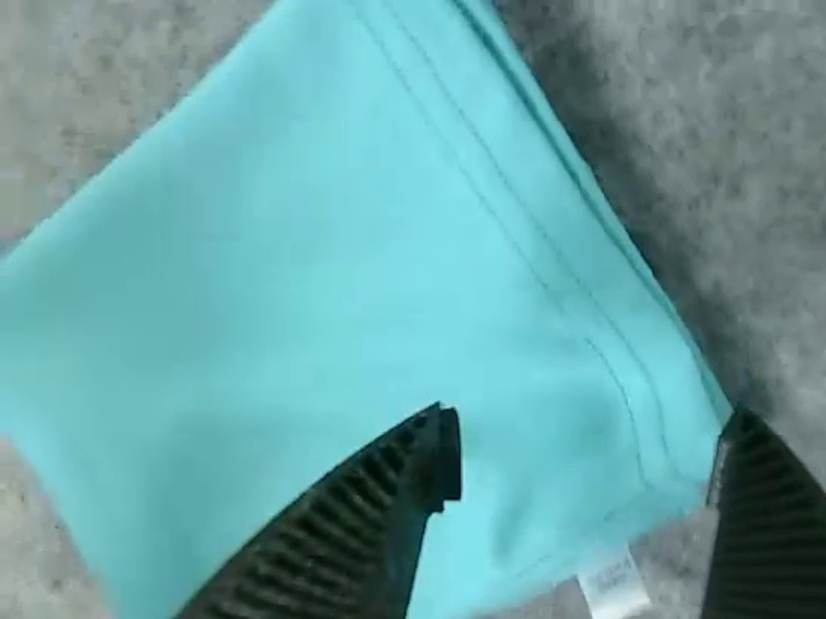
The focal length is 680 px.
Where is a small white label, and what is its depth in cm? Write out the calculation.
Location: (612, 586)
Opposite edges: (599, 557), (625, 618)
Size in pixels = √((625 - 599)² + (618 - 557)²) = 66 px
Real size ≈ 1.8 cm
Distance = focal length · real size / size in pixels = 680 · 1.8 / 66 = 18.5 cm
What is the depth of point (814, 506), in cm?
9.9
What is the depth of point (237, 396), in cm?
17.9
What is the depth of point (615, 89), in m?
0.16
